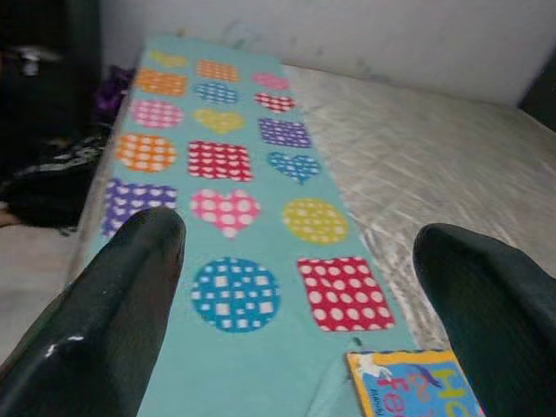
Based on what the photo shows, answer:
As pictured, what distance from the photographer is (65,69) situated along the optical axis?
1025mm

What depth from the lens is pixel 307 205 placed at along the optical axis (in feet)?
2.512

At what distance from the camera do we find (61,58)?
3.289 feet

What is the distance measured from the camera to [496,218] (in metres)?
0.915

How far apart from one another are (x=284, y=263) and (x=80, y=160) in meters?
0.716

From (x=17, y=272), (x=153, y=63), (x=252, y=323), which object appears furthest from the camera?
(x=153, y=63)

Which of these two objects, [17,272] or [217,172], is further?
[17,272]

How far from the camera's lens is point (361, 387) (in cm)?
46.5

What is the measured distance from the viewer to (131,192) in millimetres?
663

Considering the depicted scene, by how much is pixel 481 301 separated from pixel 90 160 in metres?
1.097

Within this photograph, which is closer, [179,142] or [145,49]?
[179,142]

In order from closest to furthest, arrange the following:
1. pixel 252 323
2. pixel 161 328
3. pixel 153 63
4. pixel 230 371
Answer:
pixel 161 328
pixel 230 371
pixel 252 323
pixel 153 63

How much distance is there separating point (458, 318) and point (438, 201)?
904 millimetres

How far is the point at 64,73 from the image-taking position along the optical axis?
1.029 meters

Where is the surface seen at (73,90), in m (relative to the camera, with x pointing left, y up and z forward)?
(0.580, 0.336, 1.057)

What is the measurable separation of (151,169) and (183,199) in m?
0.105

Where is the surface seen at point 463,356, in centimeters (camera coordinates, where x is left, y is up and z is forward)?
(-4.0, -3.2, 8.0)

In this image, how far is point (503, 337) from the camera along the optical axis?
0.067 m

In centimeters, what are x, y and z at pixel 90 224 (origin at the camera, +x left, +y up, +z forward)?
(29.4, -2.6, 58.6)

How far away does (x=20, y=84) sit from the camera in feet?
3.291

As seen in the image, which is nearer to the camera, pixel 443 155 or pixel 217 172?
pixel 217 172

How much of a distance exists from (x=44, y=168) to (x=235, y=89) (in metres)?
0.580

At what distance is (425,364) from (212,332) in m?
0.300
